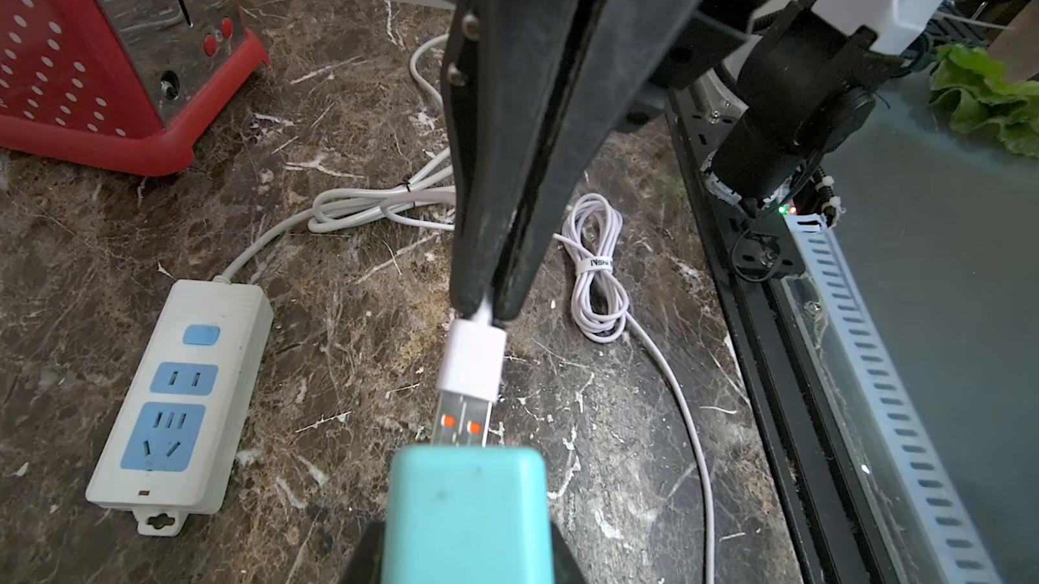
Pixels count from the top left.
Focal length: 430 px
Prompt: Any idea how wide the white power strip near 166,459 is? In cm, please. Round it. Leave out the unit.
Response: 6

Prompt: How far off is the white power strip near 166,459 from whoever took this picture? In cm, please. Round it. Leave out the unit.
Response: 23

